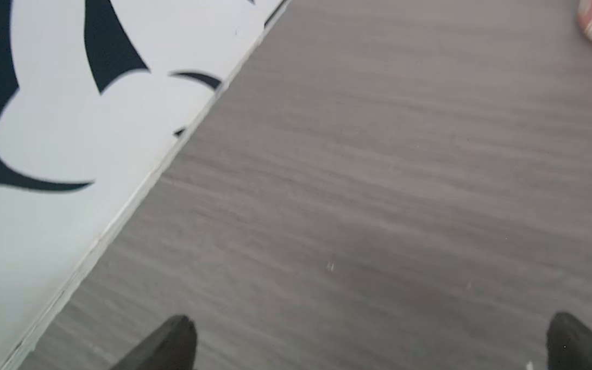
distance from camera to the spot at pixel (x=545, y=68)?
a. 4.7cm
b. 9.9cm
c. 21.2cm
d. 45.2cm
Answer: c.
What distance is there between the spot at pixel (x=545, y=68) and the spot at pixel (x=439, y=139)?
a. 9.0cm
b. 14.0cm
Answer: a.
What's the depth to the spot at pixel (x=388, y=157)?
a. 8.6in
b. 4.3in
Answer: a.
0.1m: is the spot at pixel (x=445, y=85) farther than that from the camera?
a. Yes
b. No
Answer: a.
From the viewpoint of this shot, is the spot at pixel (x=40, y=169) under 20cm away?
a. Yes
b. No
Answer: b.
